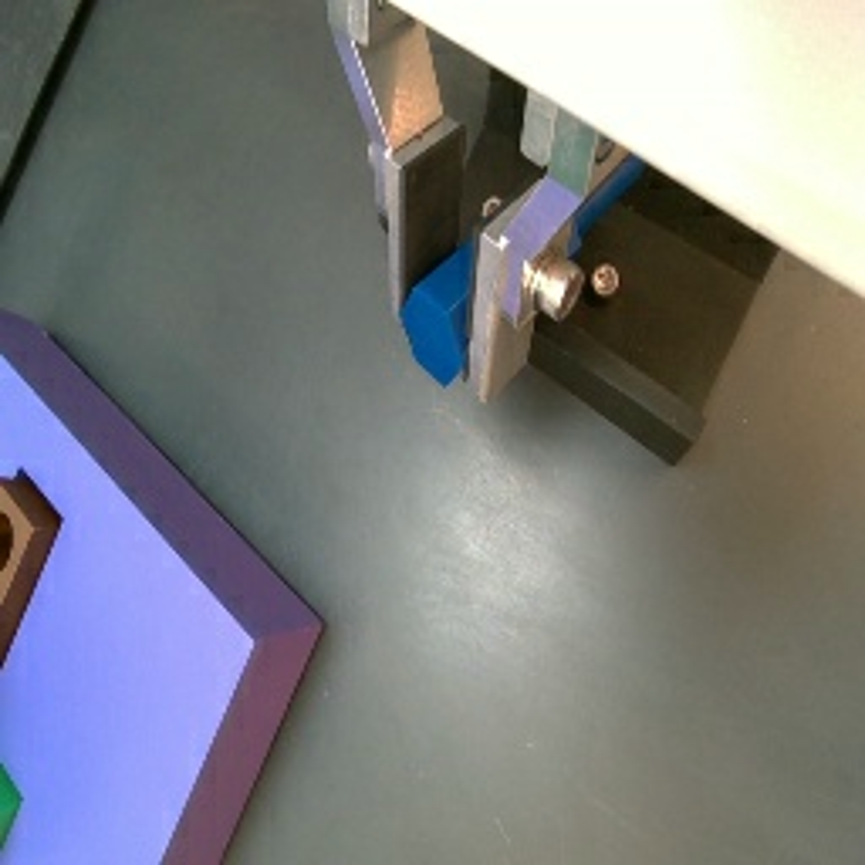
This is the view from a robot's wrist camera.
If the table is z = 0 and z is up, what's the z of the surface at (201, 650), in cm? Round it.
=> ~5 cm
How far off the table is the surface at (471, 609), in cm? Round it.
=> ~0 cm
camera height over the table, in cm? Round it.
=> ~22 cm
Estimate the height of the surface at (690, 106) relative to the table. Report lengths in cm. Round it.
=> ~15 cm
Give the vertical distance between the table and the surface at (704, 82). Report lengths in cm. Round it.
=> ~15 cm
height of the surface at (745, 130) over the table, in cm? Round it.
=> ~15 cm
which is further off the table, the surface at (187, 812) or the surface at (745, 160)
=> the surface at (745, 160)
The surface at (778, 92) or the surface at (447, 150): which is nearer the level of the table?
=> the surface at (447, 150)
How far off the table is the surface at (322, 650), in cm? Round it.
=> ~0 cm
